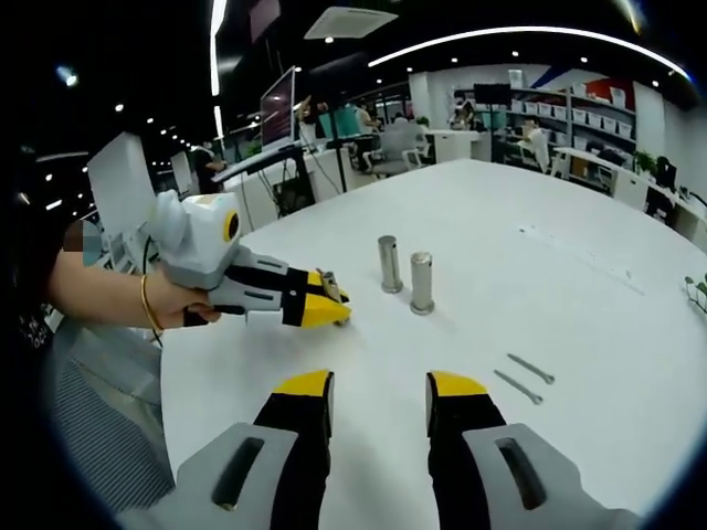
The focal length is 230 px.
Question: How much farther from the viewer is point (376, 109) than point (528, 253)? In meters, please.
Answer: 4.35 m

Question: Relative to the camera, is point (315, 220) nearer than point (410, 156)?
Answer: Yes

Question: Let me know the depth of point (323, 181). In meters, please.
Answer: 1.92 m

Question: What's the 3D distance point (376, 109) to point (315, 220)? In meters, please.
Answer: 5.56 m

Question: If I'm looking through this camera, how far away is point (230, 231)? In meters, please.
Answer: 0.16 m

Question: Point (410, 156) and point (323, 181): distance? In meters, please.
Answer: 1.10 m

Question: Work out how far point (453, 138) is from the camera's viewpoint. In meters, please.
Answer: 2.74 m

